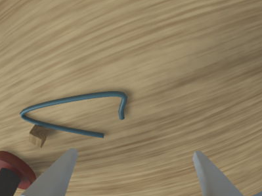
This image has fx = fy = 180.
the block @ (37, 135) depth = 0.200 m.
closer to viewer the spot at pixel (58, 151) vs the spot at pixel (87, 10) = The spot at pixel (87, 10).
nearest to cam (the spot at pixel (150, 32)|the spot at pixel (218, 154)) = The spot at pixel (150, 32).
